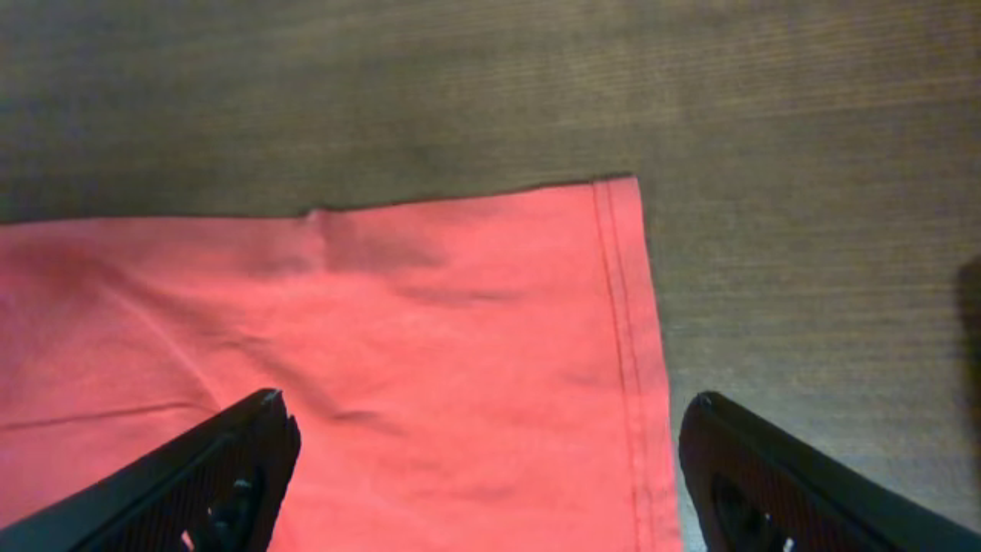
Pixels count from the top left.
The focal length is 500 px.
If I wanted my jaws lined up with the cloth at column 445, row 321, how far would I slide sideways, in millimeters? Just the number. Use signs: + is right. -19
If we only count the gripper's forward direction, how far is the cloth from the fingertips, in millimeters? Just the number. 121
